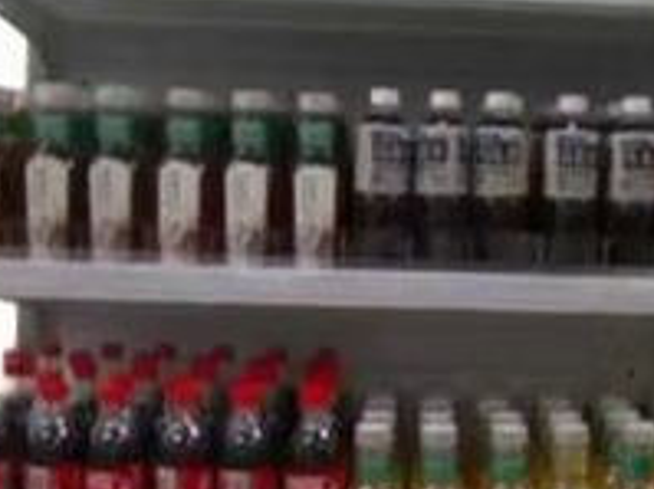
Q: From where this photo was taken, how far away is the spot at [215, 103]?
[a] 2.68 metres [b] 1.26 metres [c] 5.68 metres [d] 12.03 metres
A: b
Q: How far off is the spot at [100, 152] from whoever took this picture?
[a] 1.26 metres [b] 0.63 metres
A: a
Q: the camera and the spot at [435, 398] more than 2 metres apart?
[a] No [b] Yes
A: a
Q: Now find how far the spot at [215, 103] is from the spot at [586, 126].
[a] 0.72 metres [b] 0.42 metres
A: b
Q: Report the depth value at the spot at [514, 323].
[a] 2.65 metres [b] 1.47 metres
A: b
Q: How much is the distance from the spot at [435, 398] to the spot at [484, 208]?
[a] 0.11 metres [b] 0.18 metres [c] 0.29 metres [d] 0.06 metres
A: c
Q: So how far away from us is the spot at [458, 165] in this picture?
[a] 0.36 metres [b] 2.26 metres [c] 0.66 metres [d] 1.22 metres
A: d
